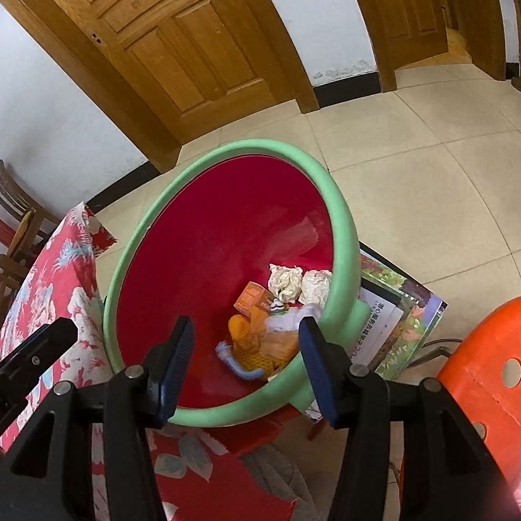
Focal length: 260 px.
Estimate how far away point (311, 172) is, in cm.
16.7
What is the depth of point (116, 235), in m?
1.385
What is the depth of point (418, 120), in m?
0.799
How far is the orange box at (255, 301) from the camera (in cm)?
41.0
